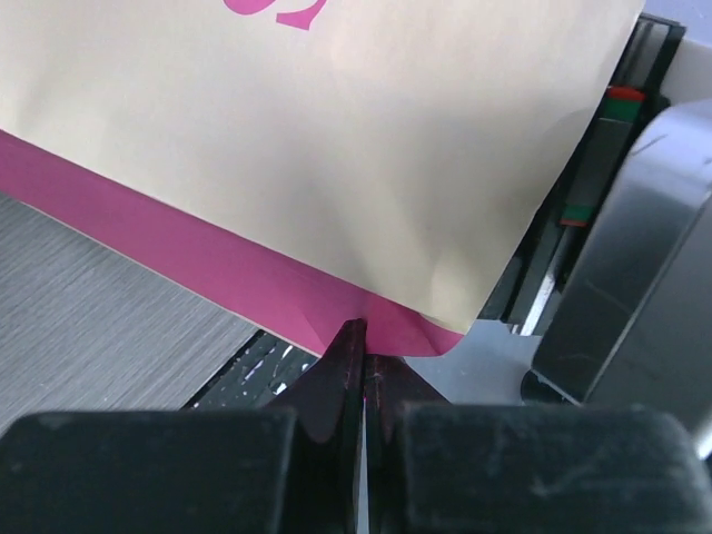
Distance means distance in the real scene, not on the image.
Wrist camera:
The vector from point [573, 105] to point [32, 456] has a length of 11.0 centimetres.
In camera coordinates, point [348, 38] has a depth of 12.2 centimetres.
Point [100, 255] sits 29.5 centimetres from the camera.
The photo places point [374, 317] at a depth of 14.0 centimetres.
